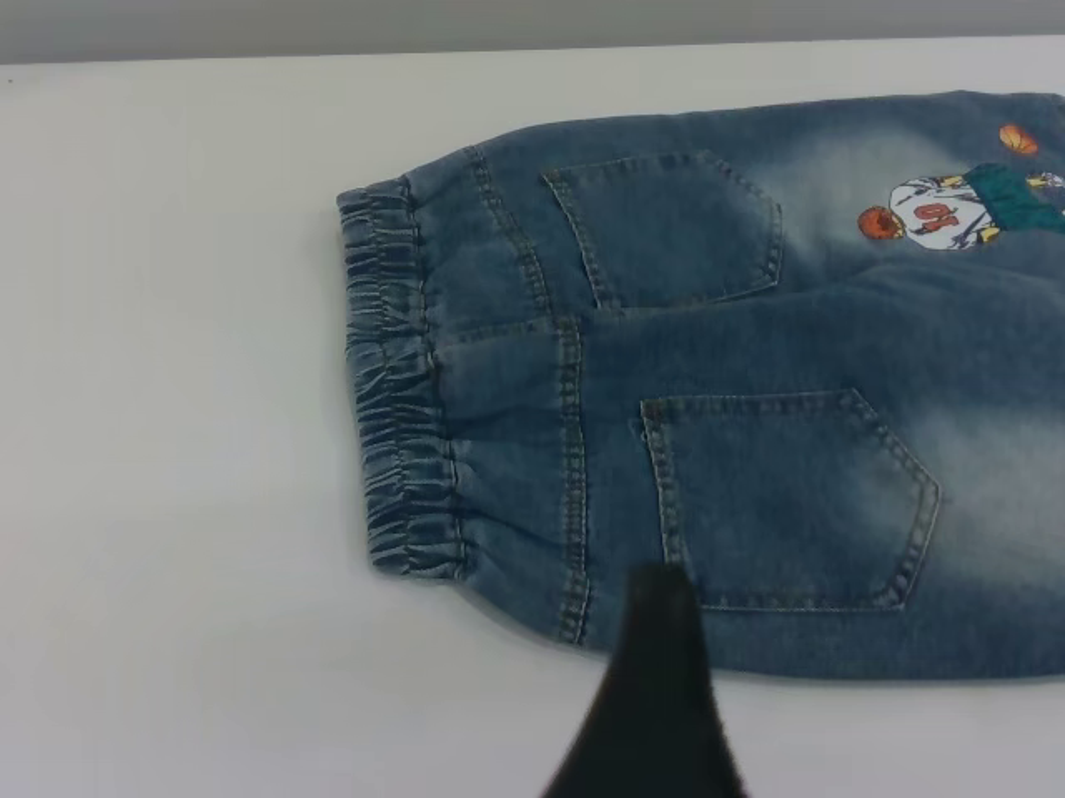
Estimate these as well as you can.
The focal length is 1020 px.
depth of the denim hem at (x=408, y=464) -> 47.4 cm
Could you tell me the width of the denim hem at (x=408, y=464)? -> 4.1 cm
